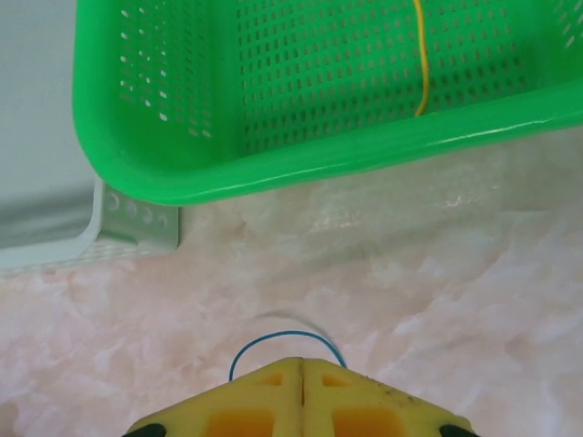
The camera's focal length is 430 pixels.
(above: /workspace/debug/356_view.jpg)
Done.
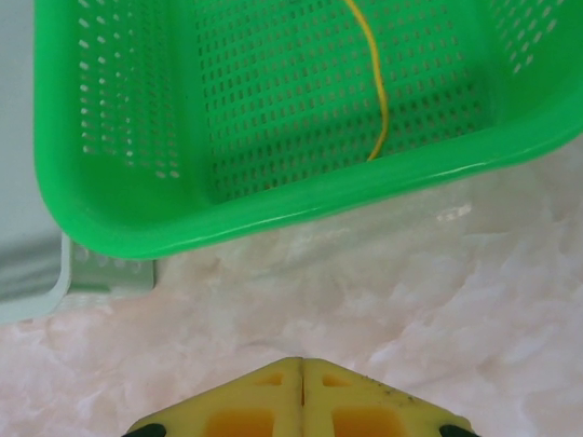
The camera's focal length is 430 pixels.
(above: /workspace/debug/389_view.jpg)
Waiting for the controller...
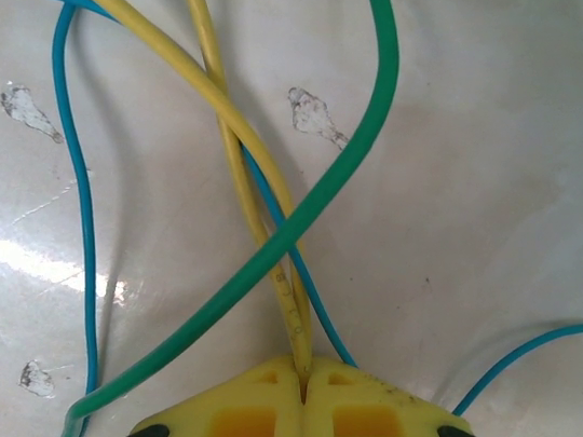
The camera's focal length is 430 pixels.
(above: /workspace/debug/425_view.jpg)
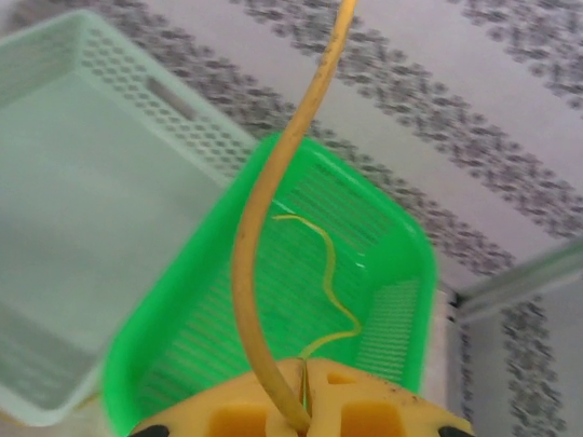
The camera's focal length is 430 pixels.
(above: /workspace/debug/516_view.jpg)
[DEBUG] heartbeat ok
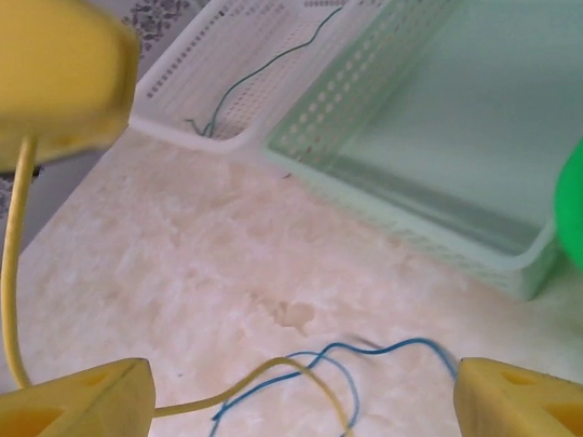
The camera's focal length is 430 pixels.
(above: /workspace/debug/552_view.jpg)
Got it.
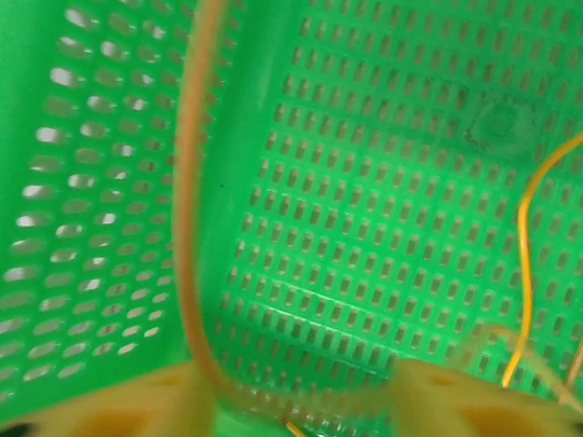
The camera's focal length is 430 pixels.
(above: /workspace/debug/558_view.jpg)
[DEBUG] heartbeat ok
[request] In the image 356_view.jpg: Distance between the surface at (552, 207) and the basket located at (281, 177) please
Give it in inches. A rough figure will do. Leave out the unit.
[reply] 6
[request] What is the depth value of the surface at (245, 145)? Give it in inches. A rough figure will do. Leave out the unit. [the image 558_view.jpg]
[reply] 7
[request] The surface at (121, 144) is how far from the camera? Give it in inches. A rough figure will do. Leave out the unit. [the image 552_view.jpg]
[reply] 28
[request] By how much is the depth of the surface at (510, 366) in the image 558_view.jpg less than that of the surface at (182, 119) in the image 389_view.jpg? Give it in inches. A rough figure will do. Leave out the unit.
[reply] 5
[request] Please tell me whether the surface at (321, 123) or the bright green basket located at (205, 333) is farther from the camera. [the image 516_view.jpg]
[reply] surface at (321, 123)
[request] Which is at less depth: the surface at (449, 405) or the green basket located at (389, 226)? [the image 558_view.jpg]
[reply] surface at (449, 405)
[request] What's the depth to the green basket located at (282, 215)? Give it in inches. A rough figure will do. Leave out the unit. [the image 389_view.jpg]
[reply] 6
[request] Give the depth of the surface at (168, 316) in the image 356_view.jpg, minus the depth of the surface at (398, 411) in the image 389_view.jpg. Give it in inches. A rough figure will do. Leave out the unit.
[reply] 8
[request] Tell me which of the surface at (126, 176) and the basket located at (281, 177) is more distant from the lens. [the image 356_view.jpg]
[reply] surface at (126, 176)
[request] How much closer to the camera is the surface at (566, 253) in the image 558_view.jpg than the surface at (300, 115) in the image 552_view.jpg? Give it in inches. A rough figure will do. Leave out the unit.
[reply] 10
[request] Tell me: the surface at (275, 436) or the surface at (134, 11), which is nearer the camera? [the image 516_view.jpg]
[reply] surface at (275, 436)
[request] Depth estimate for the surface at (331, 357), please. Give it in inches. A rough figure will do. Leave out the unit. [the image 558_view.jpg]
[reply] 7
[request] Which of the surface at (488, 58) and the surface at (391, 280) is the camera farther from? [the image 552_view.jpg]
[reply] surface at (488, 58)
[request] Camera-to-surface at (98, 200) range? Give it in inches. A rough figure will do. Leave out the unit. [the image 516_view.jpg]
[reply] 17
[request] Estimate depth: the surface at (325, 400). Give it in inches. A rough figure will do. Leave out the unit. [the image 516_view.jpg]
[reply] 3
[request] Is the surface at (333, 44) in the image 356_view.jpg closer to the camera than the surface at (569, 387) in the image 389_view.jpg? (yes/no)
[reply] no
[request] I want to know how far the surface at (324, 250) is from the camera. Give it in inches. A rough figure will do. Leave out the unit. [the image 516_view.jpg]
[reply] 22
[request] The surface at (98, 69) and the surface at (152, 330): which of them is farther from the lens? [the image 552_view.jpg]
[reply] surface at (152, 330)
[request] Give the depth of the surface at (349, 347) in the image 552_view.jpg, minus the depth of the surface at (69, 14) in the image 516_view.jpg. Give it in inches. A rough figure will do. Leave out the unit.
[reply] -4
